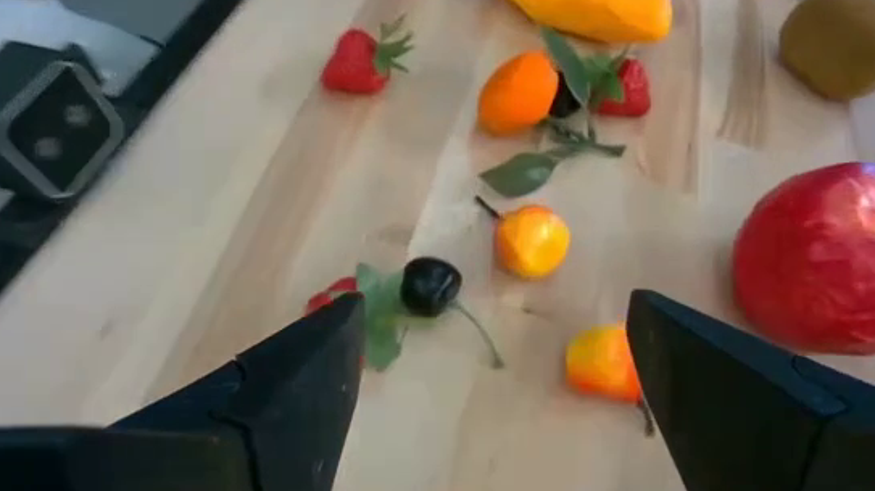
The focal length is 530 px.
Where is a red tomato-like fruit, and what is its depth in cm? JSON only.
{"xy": [854, 259], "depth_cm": 18.6}
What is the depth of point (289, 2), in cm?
30.6
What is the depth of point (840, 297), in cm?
18.9
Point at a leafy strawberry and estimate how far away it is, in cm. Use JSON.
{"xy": [363, 58], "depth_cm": 25.7}
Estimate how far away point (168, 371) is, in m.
0.194
